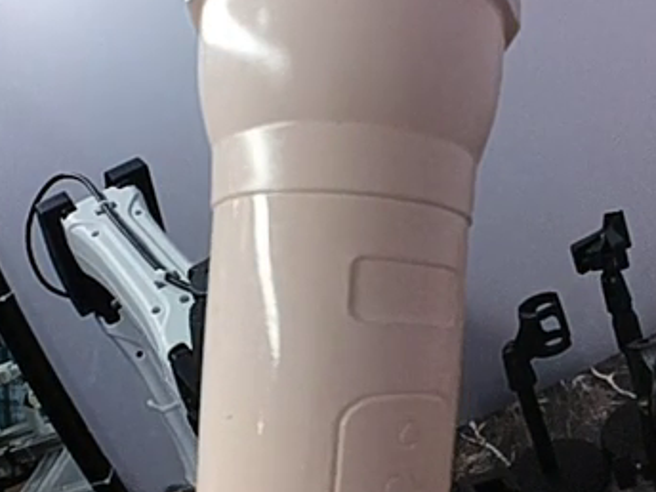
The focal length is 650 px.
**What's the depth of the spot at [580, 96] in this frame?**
72.6 cm

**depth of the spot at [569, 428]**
66.9 cm

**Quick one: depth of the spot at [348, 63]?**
7.1 cm

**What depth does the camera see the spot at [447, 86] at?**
7.5 cm

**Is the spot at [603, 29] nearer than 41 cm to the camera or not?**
no

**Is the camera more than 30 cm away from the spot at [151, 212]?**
yes

